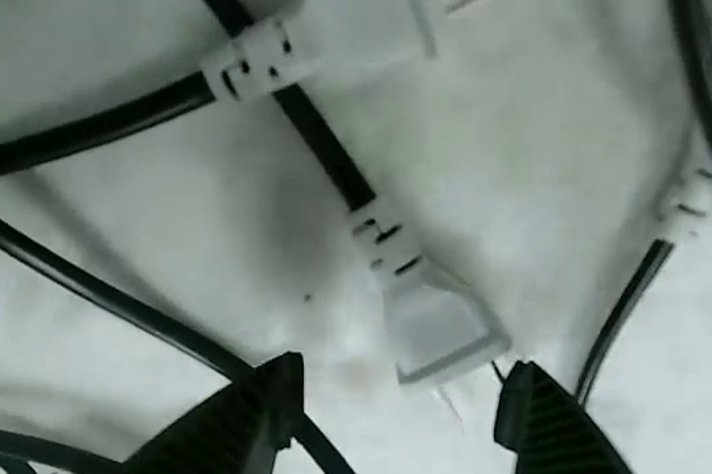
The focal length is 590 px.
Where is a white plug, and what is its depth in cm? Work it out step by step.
Location: (370, 20)
Edge pixels: (209, 54), (439, 0)
Size in pixels = sqrt((439 - 209)^2 + (54 - 0)^2) = 236 px
Physical size ≈ 3.9 cm
Depth = focal length * physical size / size in pixels = 590 * 3.9 / 236 = 9.8 cm
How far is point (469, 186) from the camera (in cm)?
11.6
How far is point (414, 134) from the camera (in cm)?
11.1
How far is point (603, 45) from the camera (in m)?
0.105
